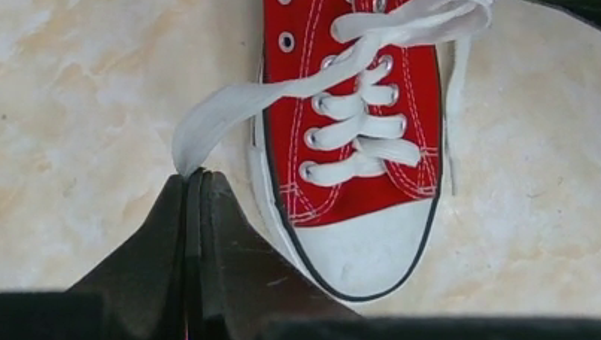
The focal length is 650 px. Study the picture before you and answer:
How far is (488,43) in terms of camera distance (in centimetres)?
33.5

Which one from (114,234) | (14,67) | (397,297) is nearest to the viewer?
(14,67)

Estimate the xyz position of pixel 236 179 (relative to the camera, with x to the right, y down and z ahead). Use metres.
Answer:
(-0.032, 0.004, 0.313)

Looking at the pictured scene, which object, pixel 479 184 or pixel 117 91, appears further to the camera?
pixel 479 184

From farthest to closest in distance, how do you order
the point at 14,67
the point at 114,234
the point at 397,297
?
1. the point at 397,297
2. the point at 114,234
3. the point at 14,67

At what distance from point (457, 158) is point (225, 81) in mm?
124

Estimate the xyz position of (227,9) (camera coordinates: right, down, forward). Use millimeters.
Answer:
(-35, -76, 300)

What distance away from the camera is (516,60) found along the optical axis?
1.116 ft

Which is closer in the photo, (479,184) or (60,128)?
(60,128)

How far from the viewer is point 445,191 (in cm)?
34.2

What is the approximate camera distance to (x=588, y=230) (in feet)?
1.197

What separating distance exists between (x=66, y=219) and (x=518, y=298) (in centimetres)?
23.4

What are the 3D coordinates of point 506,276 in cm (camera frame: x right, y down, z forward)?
(10.3, 5.3, 35.8)

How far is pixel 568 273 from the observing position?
1.201ft

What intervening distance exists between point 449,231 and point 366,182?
78 millimetres

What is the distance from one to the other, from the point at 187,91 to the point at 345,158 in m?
0.084

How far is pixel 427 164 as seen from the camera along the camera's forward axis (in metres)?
0.301

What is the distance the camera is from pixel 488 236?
0.352 metres

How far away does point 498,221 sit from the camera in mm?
352

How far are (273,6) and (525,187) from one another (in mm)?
171

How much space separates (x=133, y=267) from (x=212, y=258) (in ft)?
0.037

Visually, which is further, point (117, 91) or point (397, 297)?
point (397, 297)

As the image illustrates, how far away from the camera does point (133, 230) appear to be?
30.5 cm
